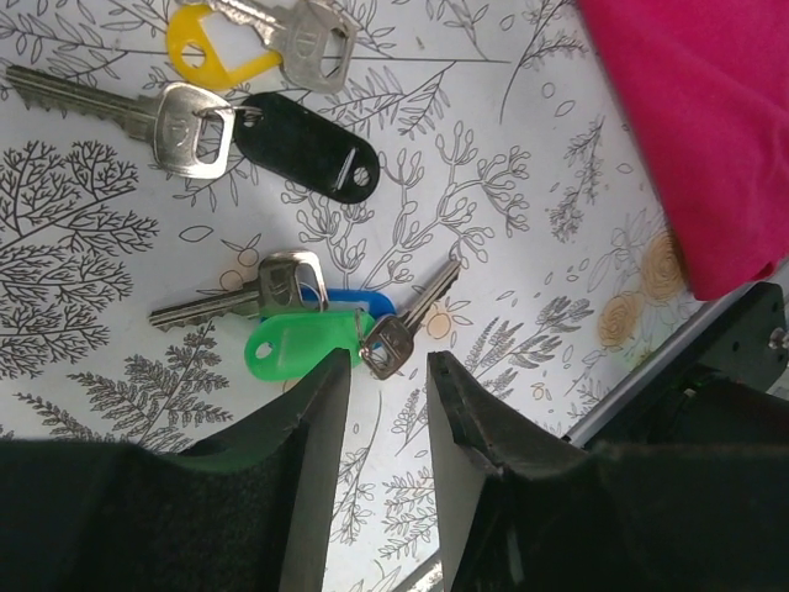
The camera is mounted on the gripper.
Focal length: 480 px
In top-left-origin pixel coordinates, is the y of the black key seen at (289, 141) minus the y of the small key seen at (392, 332) negative or positive? Answer: negative
If a banner gradually covered the image from the bottom up, which of the small key seen at (392, 332) or the black key seen at (289, 141) would be hidden first? Answer: the small key
With x increasing rightward, is the step dx from the image centre to the red cloth seen at (697, 68) positive? Answer: yes
With the gripper at the image centre, which of its sides is less likely to bump the red cloth seen at (697, 68), left or right? Answer: left
